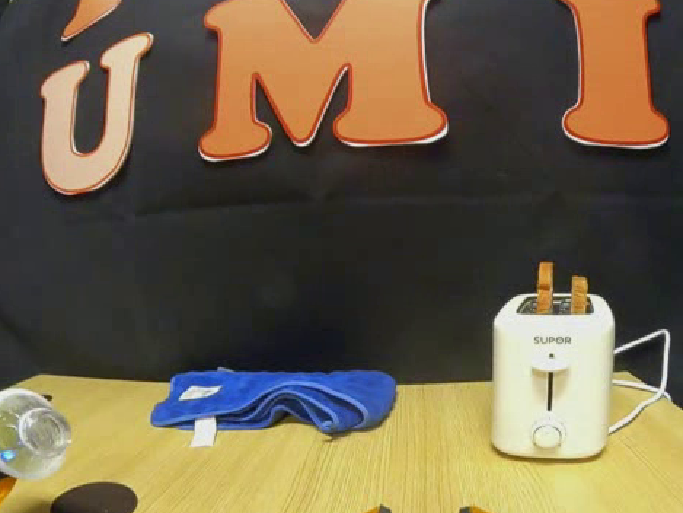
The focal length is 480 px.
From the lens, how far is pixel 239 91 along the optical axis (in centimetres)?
66.8

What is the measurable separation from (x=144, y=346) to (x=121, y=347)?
0.057 metres

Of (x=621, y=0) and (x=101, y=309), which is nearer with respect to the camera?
(x=621, y=0)

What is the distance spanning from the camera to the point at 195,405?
0.626 metres

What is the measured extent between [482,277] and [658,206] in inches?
10.44

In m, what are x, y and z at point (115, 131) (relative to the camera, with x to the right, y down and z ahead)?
(-0.399, -0.252, 0.721)

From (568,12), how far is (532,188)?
0.297m

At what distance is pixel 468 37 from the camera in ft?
1.817

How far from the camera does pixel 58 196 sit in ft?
2.538

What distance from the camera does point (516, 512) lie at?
30.2 cm

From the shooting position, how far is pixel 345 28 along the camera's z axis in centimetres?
60.6

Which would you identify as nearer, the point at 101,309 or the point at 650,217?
the point at 650,217

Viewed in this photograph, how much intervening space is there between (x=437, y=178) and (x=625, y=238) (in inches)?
10.43

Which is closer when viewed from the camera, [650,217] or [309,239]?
[650,217]

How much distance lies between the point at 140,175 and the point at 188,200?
11.4 centimetres

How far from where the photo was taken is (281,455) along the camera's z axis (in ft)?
1.579

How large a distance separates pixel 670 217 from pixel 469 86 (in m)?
0.330

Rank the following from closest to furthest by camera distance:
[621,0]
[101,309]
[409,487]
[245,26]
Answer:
[409,487] < [621,0] < [245,26] < [101,309]

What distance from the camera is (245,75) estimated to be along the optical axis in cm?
66.3

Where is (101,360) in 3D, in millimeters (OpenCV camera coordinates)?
(-472, 208, 796)

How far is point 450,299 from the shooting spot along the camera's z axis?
61.8 centimetres

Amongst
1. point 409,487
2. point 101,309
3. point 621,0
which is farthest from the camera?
point 101,309

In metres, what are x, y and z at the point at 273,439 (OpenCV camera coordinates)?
(-0.091, 0.251, 0.530)
